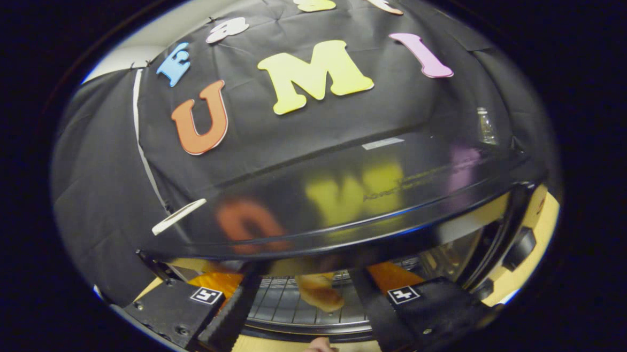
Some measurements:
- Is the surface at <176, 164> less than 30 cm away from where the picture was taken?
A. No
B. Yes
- A
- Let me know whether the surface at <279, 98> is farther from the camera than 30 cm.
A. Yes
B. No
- A
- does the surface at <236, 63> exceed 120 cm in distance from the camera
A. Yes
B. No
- B
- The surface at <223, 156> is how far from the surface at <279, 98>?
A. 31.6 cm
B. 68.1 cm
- A
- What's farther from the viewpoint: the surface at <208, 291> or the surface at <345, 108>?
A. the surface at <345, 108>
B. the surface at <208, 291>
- A
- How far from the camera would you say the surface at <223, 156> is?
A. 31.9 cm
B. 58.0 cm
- B
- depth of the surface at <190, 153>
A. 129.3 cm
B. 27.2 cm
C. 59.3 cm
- C
